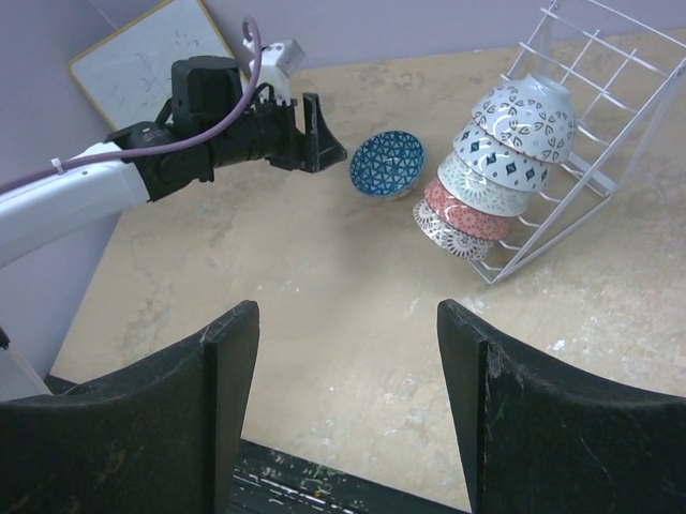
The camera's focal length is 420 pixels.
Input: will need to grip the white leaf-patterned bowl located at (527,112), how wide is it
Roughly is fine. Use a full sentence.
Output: The real width of the white leaf-patterned bowl located at (527,112) is roughly 10 centimetres.
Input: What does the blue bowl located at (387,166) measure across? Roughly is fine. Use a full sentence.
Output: From the image, the width of the blue bowl located at (387,166) is estimated at 11 centimetres.
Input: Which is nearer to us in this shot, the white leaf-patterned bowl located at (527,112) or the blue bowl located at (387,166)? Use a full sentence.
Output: Of the two, the white leaf-patterned bowl located at (527,112) and the blue bowl located at (387,166), the one nearest the camera is the white leaf-patterned bowl.
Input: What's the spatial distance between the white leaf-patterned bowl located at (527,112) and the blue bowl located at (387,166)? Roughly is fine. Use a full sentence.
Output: As the crow flies, the white leaf-patterned bowl located at (527,112) to the blue bowl located at (387,166) is 27 centimetres.
